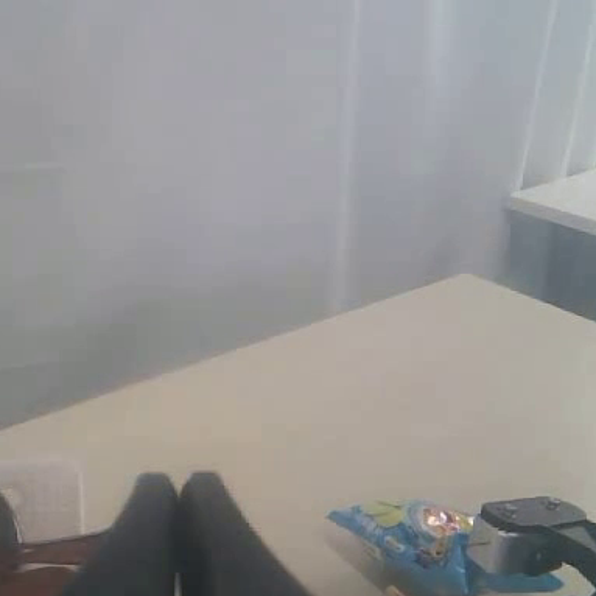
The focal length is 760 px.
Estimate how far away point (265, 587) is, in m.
0.083
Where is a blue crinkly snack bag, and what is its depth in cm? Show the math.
Location: (420, 537)
Edges: (419, 587), (468, 515)
Apparent size = sqrt((468 - 419)**2 + (587 - 515)**2) = 87 px
Physical size ~ 6.3 cm
Distance = focal length * physical size / apparent size = 760 * 6.3 / 87 = 55.0 cm
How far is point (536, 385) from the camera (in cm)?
87.0
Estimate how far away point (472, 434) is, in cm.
77.8
